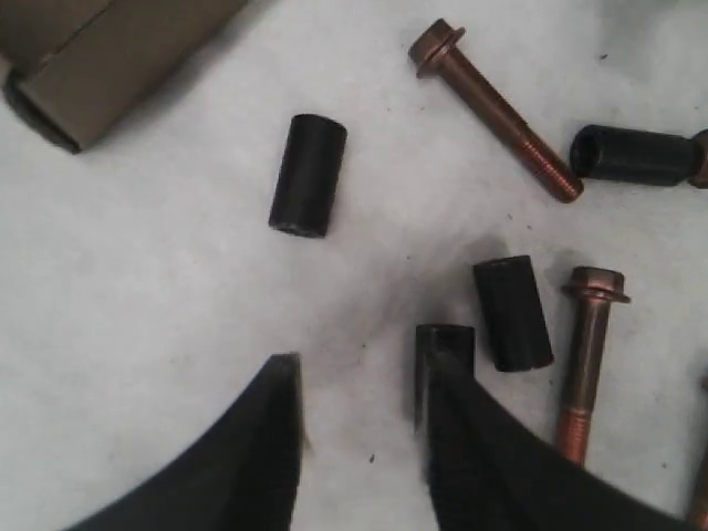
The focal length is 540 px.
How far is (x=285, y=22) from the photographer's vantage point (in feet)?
0.511

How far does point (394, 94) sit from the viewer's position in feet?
0.530

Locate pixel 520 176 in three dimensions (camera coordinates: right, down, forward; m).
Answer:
(0.051, -0.020, 0.169)

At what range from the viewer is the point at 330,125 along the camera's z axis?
0.468 feet

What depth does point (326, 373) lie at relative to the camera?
0.527 ft

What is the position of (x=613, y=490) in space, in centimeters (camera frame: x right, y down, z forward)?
(3.2, 3.1, 6.8)

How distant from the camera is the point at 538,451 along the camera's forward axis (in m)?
0.078

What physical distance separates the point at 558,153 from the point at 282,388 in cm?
11.8

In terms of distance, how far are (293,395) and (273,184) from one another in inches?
2.75

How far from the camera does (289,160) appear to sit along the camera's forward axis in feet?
0.470

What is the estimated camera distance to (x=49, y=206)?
146 millimetres

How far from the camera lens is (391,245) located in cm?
16.3

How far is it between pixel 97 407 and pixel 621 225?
165 mm

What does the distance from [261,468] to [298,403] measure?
1.18 inches

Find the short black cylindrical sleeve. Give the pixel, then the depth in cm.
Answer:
[512,311], 15.0 cm
